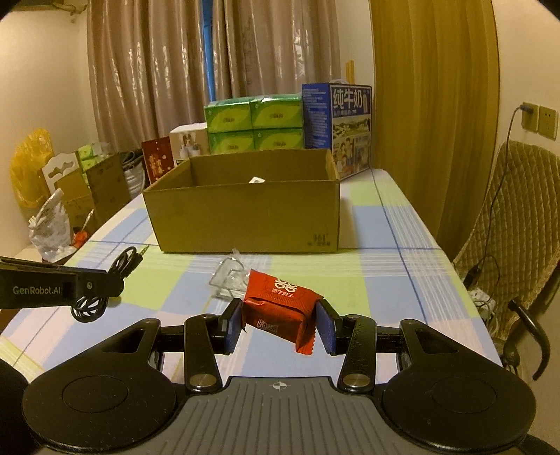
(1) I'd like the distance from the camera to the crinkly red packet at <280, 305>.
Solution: 13.0 cm.
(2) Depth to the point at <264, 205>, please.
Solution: 39.8 cm.
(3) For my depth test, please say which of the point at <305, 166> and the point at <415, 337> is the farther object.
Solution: The point at <305, 166>.
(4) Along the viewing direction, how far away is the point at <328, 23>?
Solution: 115.0 cm.
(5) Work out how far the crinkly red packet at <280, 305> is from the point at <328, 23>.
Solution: 171.8 cm.
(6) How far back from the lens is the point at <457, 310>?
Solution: 29.2 cm.
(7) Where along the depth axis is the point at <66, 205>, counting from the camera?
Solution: 104.3 cm.
